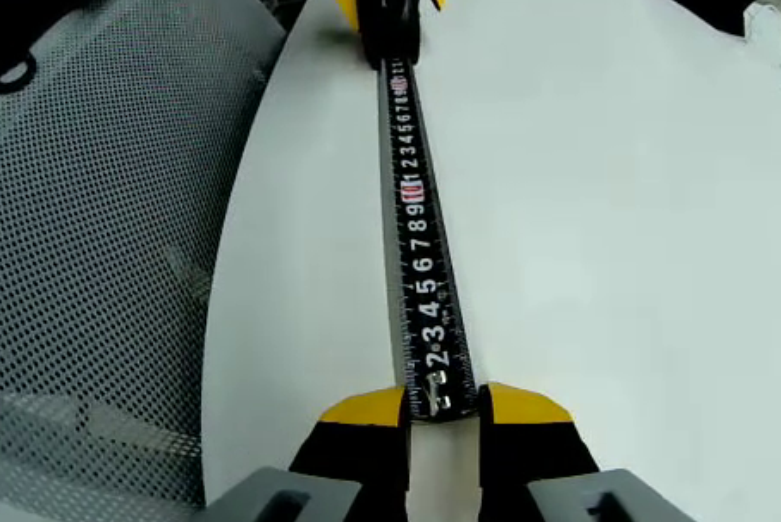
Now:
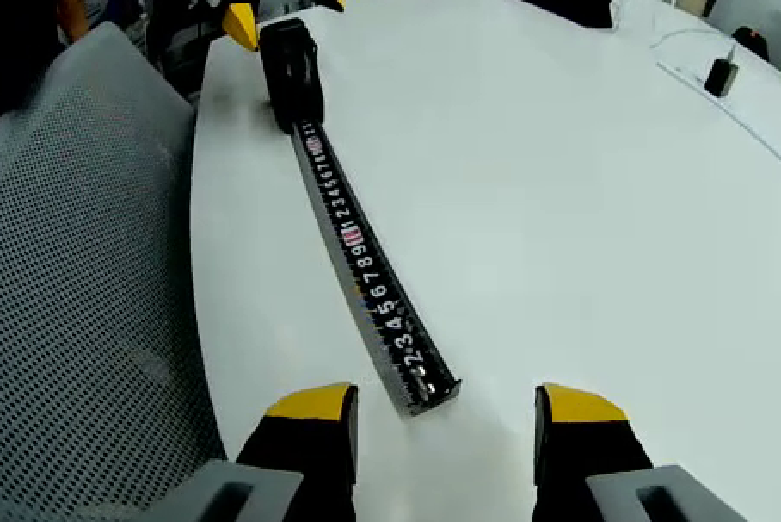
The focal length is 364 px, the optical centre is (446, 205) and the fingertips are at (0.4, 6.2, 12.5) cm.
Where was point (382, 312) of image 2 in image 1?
[419, 291]
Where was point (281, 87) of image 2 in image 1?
[373, 19]
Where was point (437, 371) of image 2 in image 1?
[460, 383]
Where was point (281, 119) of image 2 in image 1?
[369, 54]
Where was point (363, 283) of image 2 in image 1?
[408, 250]
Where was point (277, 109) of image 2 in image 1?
[367, 43]
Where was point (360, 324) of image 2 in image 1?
[391, 298]
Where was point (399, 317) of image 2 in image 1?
[438, 304]
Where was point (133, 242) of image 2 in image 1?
[187, 153]
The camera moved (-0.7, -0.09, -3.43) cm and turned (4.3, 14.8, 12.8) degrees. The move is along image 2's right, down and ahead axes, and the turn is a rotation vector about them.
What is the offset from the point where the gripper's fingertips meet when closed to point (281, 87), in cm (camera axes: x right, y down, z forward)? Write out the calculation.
In image 1: (373, 19)
Lens distortion: too large to triangulate
Estimated depth ≈ 27.2 cm
Right of the camera ≈ -13.8 cm
Down from the camera ≈ -9.9 cm
From the fingertips = (right, down, depth) - fingertips = (-13.8, -9.9, 27.2) - (0.4, 6.2, 12.5) = (-14.2, -16.1, 14.7) cm
If I closed now, would that point be between the fingertips? no
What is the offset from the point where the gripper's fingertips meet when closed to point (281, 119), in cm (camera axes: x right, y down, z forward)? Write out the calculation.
In image 1: (369, 54)
Lens distortion: too large to triangulate
Estimated depth ≈ 28.5 cm
Right of the camera ≈ -14.2 cm
Down from the camera ≈ -7.4 cm
From the fingertips = (right, down, depth) - fingertips = (-14.2, -7.4, 28.5) - (0.4, 6.2, 12.5) = (-14.6, -13.6, 16.0) cm
If I closed now, would that point be between the fingertips? no
